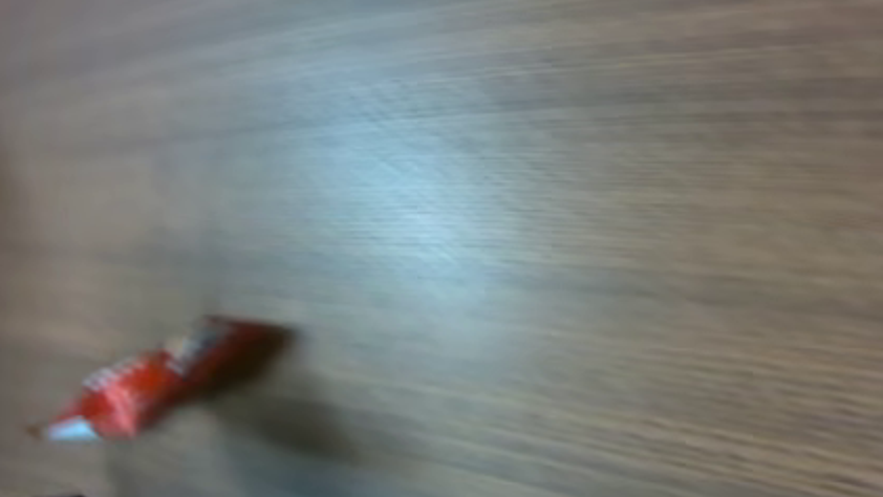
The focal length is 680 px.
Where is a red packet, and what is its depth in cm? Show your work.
Position in the image: (152, 382)
Edge pixels: (145, 353), (171, 405)
Apparent size = sqrt((171 - 145)^2 + (405 - 353)^2) = 58 px
True size ≈ 2.6 cm
Depth = focal length * true size / apparent size = 680 * 2.6 / 58 = 30.5 cm
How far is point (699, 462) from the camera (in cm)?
20.8
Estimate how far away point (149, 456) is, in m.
0.327
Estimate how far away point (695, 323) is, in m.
0.207
